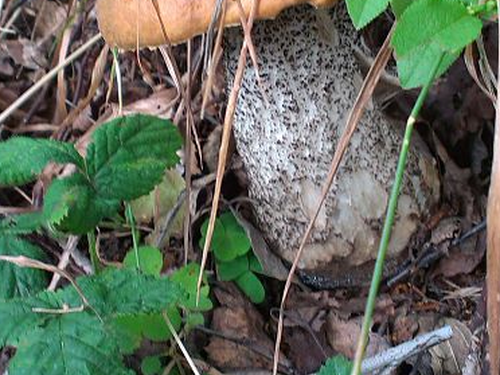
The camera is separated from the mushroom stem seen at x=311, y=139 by 43.2 cm.
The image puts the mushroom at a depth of 42.4 cm.
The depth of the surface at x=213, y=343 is 43.2 cm.
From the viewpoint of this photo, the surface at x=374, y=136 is 44.7 cm away.
